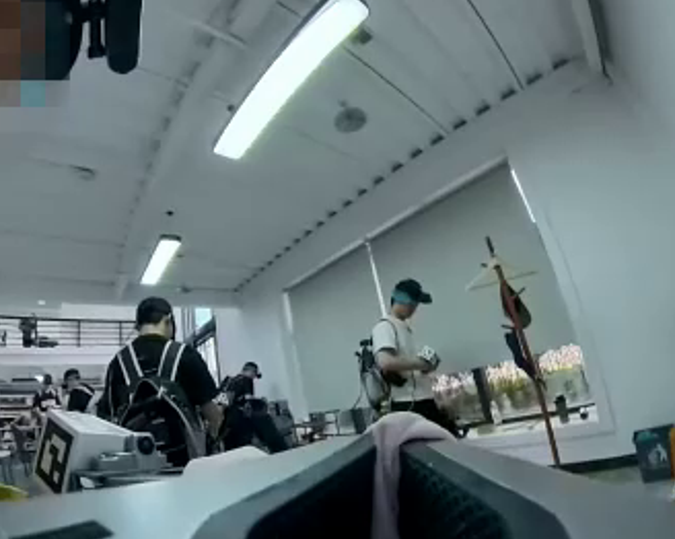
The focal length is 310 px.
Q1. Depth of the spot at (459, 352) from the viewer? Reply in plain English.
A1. The distance between the lens and the spot at (459, 352) is 249.1 centimetres.

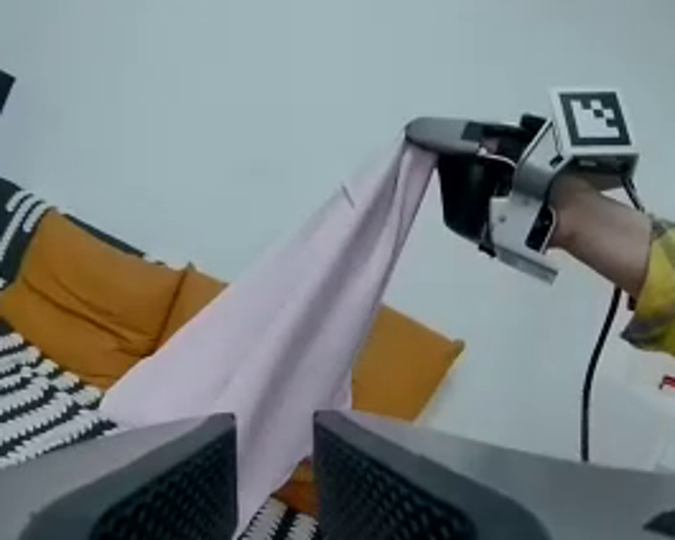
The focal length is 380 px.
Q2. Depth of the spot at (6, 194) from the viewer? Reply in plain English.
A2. The distance between the lens and the spot at (6, 194) is 102.7 centimetres.

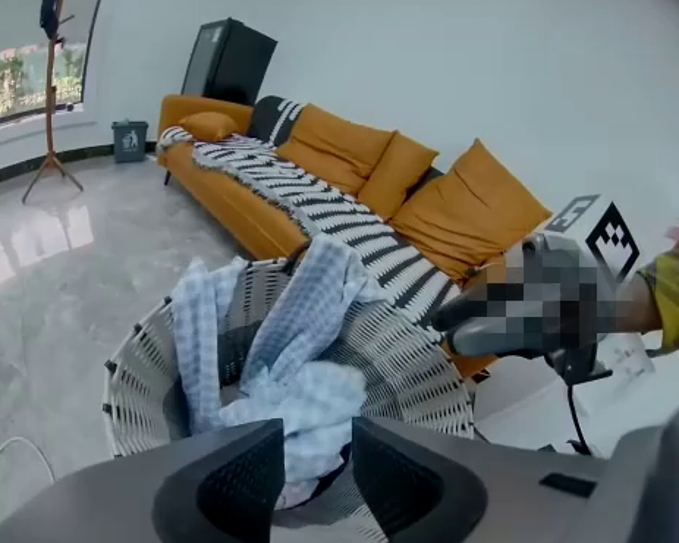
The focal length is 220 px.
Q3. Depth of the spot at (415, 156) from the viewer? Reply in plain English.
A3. The distance between the lens and the spot at (415, 156) is 83.5 centimetres.

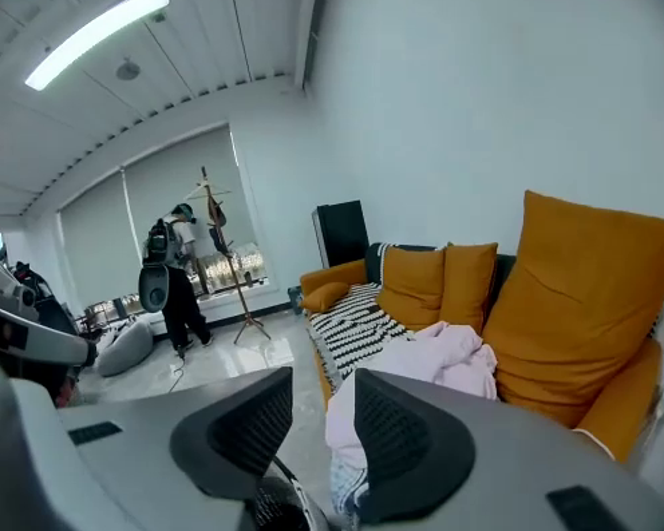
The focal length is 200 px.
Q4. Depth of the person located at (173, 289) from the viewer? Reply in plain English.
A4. The distance between the lens and the person located at (173, 289) is 168.1 centimetres.

